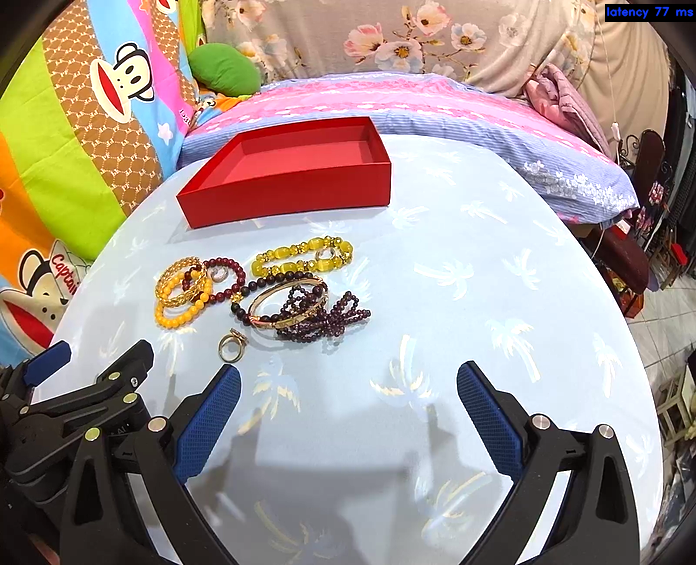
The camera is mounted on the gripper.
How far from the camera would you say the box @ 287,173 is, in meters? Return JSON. {"answer_m": 0.241}
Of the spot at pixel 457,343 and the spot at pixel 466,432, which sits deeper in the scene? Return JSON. {"answer": "spot at pixel 457,343"}
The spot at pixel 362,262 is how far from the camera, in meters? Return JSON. {"answer_m": 0.225}
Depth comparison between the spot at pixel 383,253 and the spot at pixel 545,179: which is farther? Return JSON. {"answer": "spot at pixel 545,179"}
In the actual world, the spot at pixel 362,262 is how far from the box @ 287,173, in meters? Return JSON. {"answer_m": 0.117}
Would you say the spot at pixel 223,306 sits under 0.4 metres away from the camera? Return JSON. {"answer": true}
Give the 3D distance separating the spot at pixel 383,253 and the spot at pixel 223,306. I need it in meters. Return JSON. {"answer_m": 0.143}
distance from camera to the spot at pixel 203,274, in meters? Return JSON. {"answer_m": 0.213}
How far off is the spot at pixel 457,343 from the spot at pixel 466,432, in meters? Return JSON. {"answer_m": 0.061}
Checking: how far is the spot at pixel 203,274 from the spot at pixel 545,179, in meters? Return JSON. {"answer_m": 0.662}
